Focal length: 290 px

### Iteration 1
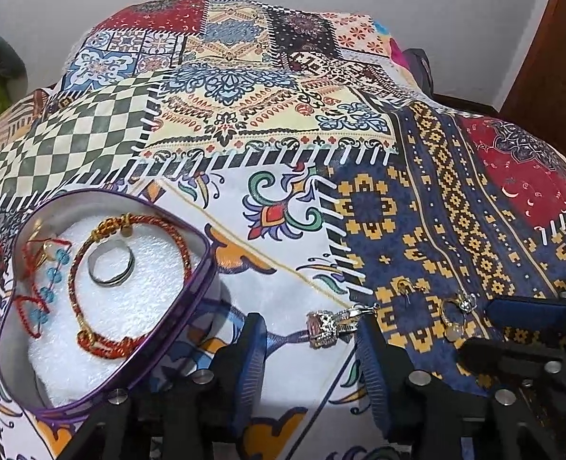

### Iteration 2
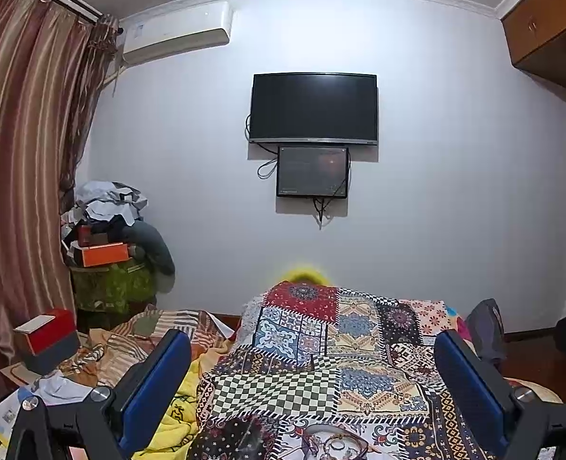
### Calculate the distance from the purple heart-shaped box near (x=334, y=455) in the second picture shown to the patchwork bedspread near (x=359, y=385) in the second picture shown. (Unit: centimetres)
18.8

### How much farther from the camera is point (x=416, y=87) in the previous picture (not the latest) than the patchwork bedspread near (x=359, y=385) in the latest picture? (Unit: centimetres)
7.8

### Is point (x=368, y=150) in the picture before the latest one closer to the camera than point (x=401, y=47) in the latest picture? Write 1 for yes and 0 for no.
1

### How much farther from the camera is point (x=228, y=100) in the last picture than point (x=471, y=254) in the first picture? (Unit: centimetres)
154.5

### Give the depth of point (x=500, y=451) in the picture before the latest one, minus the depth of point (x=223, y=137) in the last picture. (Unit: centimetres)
-169.5

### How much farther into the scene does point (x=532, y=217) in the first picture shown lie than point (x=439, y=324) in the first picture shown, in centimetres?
3.5

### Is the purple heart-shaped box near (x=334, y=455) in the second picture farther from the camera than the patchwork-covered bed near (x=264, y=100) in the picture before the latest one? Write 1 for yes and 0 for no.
1

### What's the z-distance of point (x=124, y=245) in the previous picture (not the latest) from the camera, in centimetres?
11.2

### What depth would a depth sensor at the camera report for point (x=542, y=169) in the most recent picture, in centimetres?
140.7

